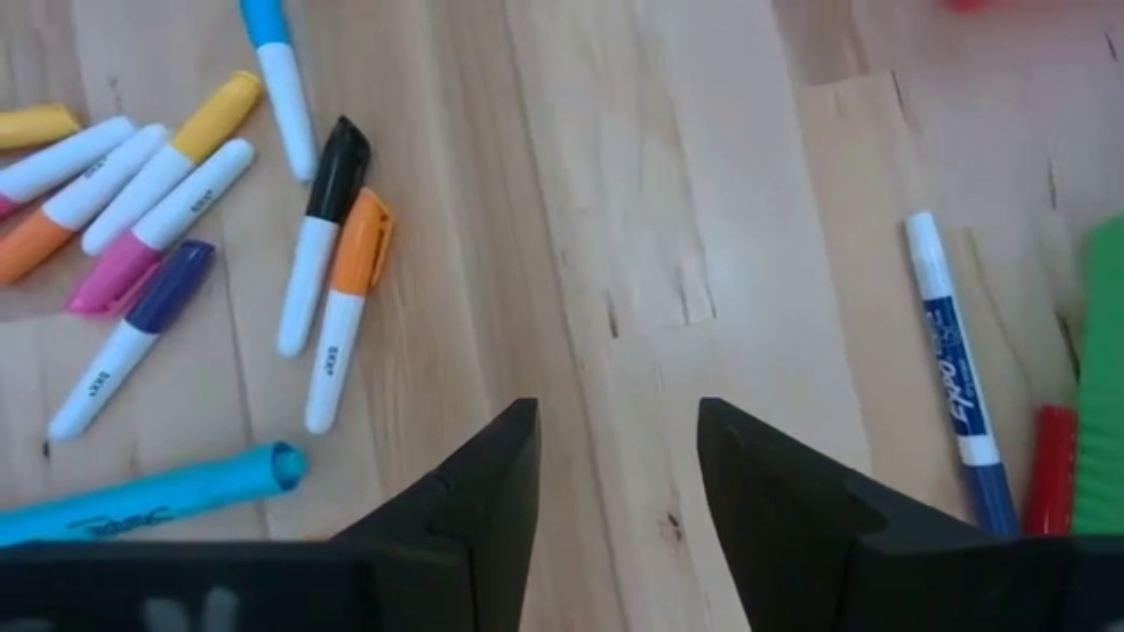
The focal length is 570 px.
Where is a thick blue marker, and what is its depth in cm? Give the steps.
Position in the image: (185, 492)
Opposite edges: (147, 480), (158, 524)
Apparent size = √((158 - 147)² + (524 - 480)²) = 45 px
Physical size ≈ 1.6 cm
Depth = focal length · physical size / apparent size = 570 · 1.6 / 45 = 20.3 cm
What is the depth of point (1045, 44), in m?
0.21
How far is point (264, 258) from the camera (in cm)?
21.1
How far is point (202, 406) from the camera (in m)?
0.21
